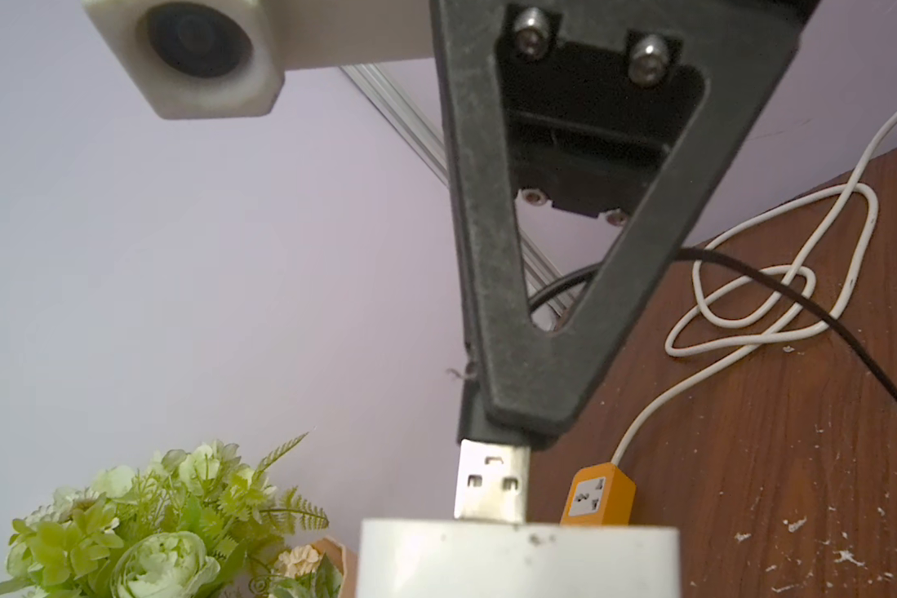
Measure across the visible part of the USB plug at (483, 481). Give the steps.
Actual size ~ 1.1 cm
Edge pixels: (458, 479), (527, 485)
Size in pixels = sqrt((527 - 458)**2 + (485 - 479)**2) = 69 px
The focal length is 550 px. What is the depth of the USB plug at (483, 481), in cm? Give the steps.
Depth = focal length * actual size / size in pixels = 550 * 1.1 / 69 = 8.8 cm
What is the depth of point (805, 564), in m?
0.336
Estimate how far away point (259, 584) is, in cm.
38.5
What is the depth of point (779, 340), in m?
0.463
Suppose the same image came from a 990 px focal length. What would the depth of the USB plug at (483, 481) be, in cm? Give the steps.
Depth = focal length * actual size / size in pixels = 990 * 1.1 / 69 = 15.8 cm
